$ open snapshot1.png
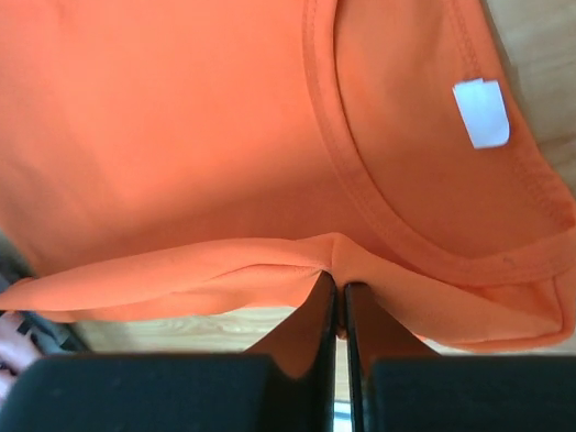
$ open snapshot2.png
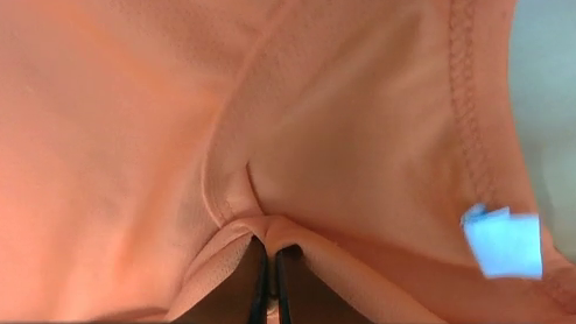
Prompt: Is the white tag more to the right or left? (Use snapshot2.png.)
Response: Right

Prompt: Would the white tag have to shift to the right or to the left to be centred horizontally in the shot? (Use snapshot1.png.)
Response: Left

